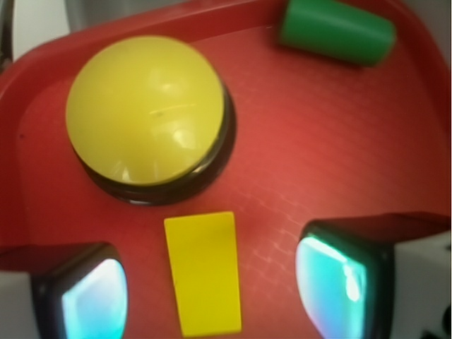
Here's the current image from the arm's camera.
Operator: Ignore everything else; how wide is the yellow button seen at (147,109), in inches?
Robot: It measures about 2.7 in.
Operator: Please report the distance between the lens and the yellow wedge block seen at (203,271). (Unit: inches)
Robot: About 4.1 in.
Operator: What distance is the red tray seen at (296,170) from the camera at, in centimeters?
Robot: Close to 13.0 cm.
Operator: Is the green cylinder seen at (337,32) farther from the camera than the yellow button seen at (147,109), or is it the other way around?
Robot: My answer is the green cylinder.
